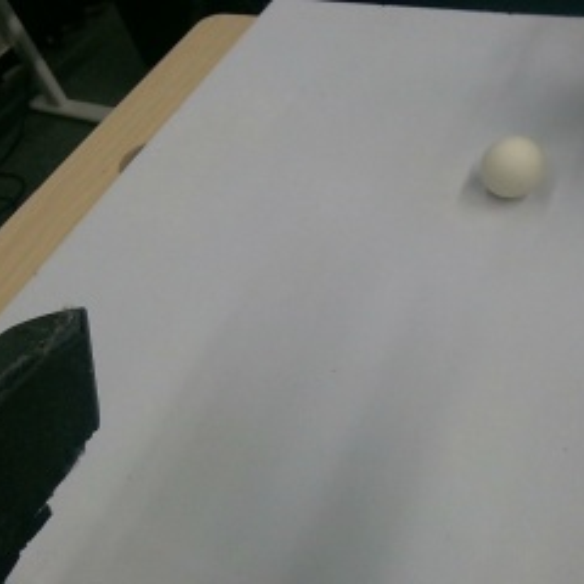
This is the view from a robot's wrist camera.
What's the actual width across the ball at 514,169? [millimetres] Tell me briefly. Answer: Looks like 39 millimeters.
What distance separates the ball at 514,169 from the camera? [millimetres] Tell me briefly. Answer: Its depth is about 335 millimeters.
